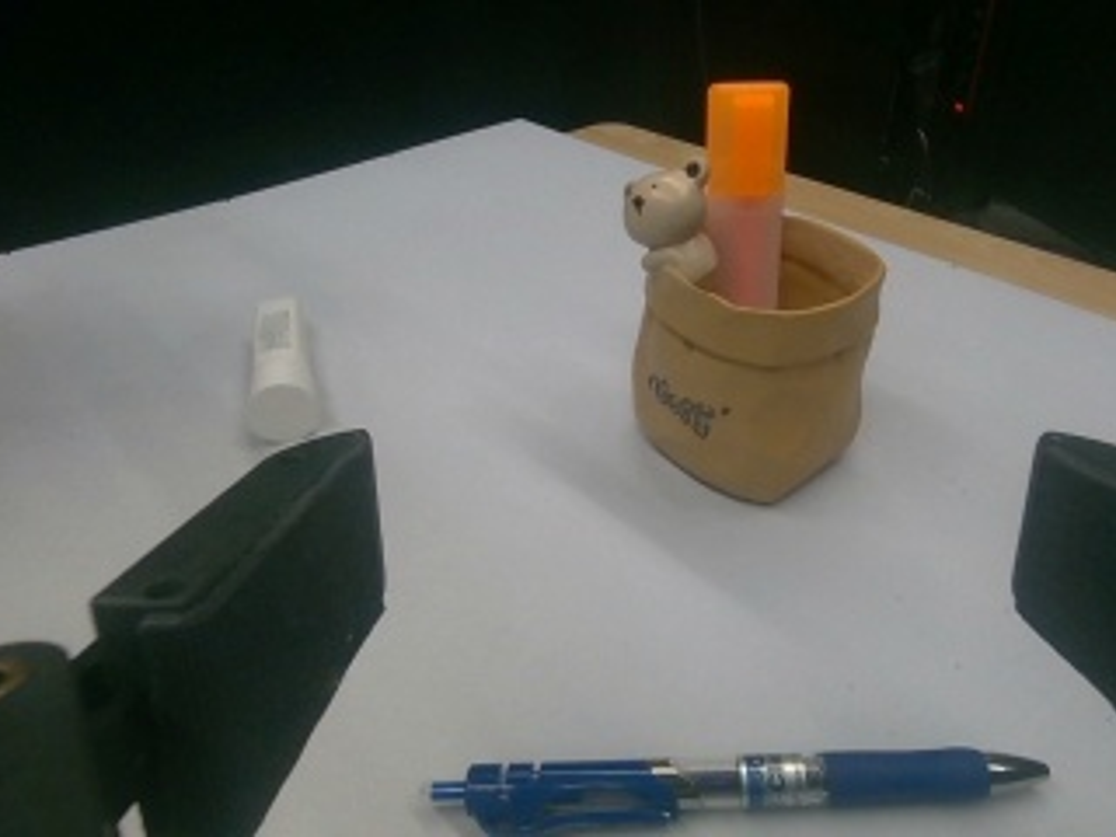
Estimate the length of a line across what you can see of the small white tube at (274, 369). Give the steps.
True span ~ 2.1 cm
Opposite edges: (252, 369), (308, 369)
Apparent span = 308 - 252 = 56 px
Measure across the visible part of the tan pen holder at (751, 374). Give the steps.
True span ~ 7.4 cm
Opposite edges: (641, 338), (861, 372)
Apparent span = sqrt((861 - 641)**2 + (372 - 338)**2) = 223 px
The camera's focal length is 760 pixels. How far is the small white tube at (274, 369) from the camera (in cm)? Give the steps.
Distance = focal length * true span / apparent span = 760 * 2.1 / 56 = 28.5 cm
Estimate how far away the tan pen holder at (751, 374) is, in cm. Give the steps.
Distance = focal length * true span / apparent span = 760 * 7.4 / 223 = 25.2 cm
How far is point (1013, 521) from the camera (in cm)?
25.6
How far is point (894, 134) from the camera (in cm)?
173.5
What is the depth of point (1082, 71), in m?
1.583
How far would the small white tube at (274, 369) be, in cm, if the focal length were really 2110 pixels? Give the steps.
Distance = focal length * true span / apparent span = 2110 * 2.1 / 56 = 79.1 cm
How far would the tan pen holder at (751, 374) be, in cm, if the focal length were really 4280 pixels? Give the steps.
Distance = focal length * true span / apparent span = 4280 * 7.4 / 223 = 142.0 cm
